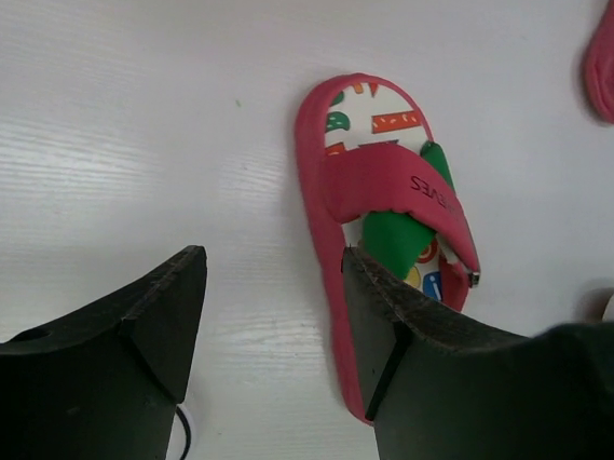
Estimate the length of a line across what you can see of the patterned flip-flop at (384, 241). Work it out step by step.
Actual size ≈ 10.0 cm
Opposite edges: (318, 254), (466, 225)
Size in the image = √((466 - 318)² + (254 - 225)²) = 151 px
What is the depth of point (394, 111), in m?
0.296
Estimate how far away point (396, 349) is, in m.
0.079
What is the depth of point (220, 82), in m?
0.282
